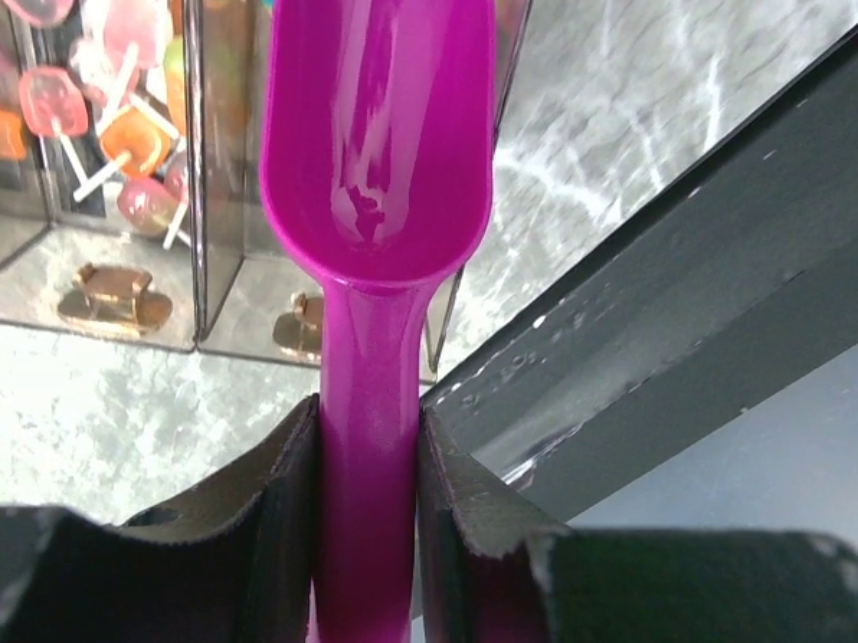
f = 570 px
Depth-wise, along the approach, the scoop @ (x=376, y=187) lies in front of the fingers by 1.5 cm.
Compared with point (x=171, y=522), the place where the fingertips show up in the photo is higher.
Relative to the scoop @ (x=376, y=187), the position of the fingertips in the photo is lower.
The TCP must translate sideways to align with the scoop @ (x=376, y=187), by 0.2 cm right.
